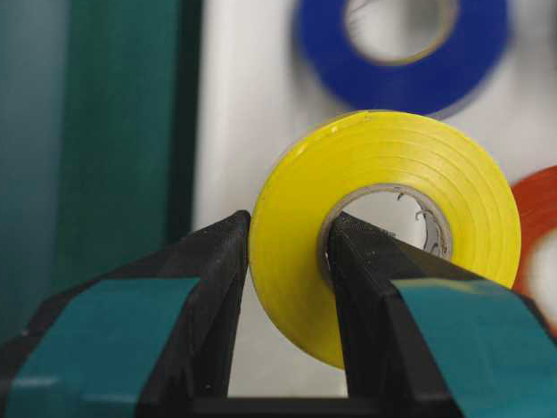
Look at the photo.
which farther pixel (130,405) or pixel (150,275) ... pixel (150,275)
shallower of pixel (291,37) and pixel (449,377) ... pixel (449,377)
pixel (405,260) depth (from camera) ... 4.5 inches
pixel (138,369) camera depth ... 2.9 inches
range to pixel (476,135) ... 8.0 inches
